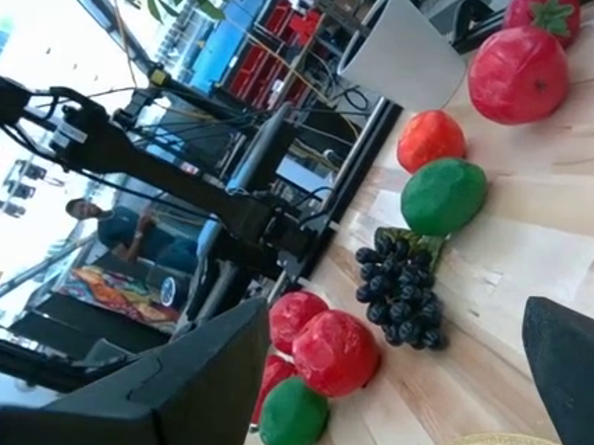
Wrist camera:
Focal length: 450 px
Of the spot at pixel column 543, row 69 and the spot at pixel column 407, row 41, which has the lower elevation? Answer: The spot at pixel column 543, row 69
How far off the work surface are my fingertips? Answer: 168 mm
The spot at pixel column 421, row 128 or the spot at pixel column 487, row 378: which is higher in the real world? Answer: The spot at pixel column 421, row 128
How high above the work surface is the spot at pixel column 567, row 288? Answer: 0 mm
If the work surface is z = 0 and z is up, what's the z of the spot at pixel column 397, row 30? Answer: 108 mm
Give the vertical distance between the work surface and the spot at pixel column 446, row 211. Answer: 30 mm
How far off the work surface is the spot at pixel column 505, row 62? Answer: 65 mm
